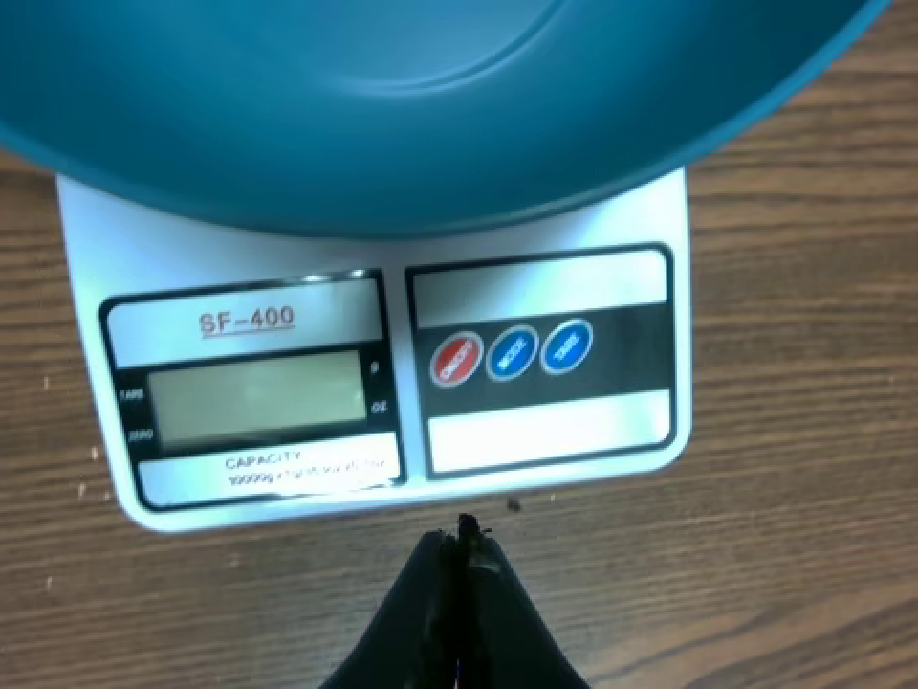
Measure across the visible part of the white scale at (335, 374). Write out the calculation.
True size ≈ 15.1 cm
Opposite edges: (86, 355), (688, 349)
Size in the image = √((688 - 86)² + (355 - 349)²) = 602 px
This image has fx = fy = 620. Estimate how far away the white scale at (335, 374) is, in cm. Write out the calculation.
Depth = focal length × true size / size in the image = 620 × 15.1 / 602 = 15.6 cm
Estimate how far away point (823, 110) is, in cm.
18.2
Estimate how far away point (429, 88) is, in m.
0.136
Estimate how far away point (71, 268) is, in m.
0.145
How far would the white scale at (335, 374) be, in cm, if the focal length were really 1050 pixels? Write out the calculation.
Depth = focal length × true size / size in the image = 1050 × 15.1 / 602 = 26.3 cm
